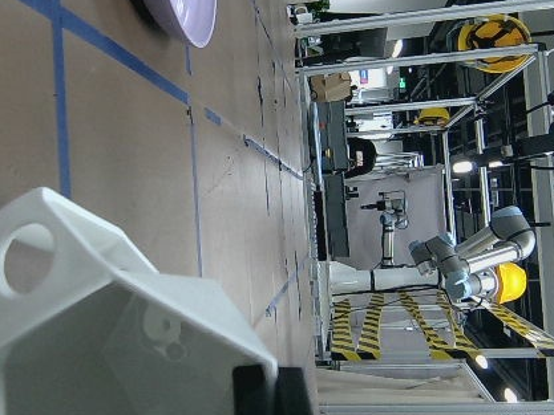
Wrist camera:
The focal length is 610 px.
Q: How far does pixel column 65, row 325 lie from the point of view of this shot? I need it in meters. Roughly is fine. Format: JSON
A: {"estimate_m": 0.17}
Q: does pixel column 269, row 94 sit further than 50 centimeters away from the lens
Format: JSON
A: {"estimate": true}
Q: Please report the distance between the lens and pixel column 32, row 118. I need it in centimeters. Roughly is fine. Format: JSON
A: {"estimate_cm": 23}
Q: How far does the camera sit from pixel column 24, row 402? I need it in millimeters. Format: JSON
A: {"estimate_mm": 170}
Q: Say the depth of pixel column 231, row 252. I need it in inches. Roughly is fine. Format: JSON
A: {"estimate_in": 25}
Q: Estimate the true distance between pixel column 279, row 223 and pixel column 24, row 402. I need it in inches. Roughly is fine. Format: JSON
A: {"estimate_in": 38}
